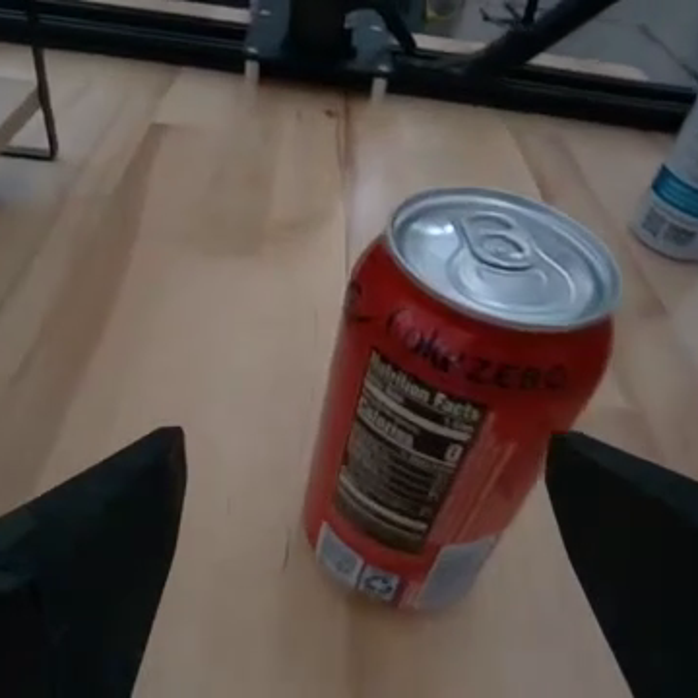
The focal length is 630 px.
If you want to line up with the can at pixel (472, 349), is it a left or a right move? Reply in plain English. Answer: The can at pixel (472, 349) is positioned to the gripper's right.
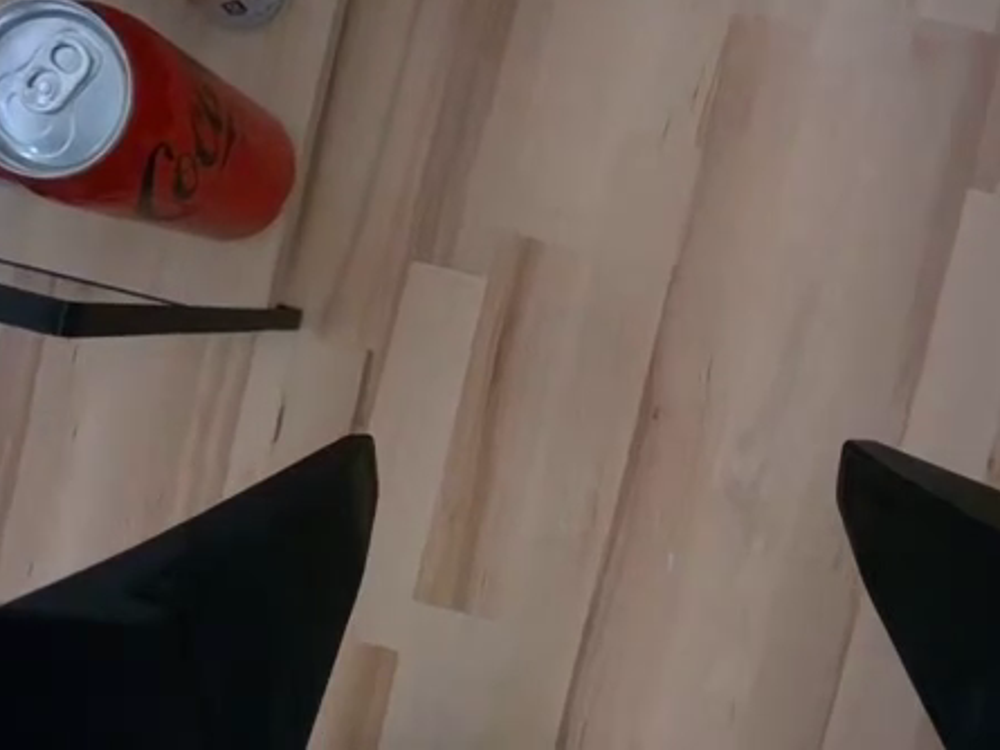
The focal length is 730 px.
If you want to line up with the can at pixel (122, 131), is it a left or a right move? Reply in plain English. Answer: The can at pixel (122, 131) is positioned to the gripper's left.
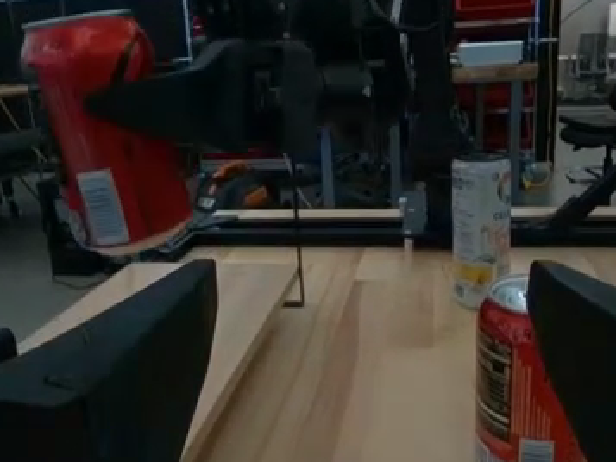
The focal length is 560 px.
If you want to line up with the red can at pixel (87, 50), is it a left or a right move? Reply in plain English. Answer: The red can at pixel (87, 50) is positioned to the gripper's left.
